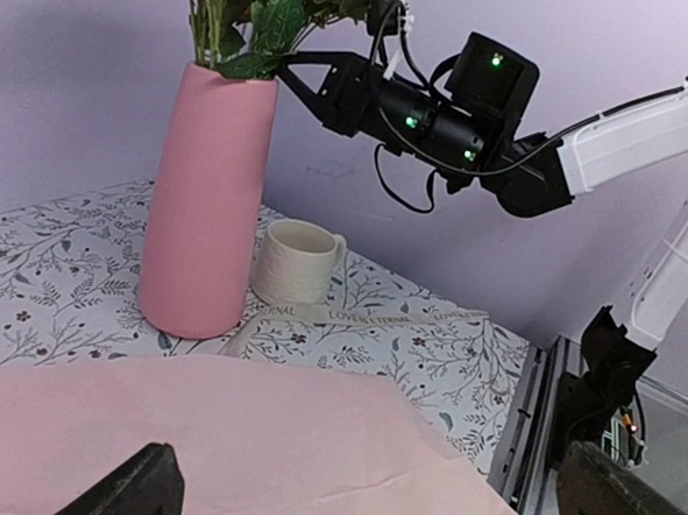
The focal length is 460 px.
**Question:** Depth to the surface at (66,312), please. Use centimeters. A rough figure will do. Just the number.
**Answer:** 44

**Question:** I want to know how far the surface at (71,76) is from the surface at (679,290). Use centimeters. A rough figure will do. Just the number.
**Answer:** 81

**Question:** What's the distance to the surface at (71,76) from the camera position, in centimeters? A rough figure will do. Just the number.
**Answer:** 56

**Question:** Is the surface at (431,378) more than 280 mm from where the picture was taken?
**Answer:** Yes.

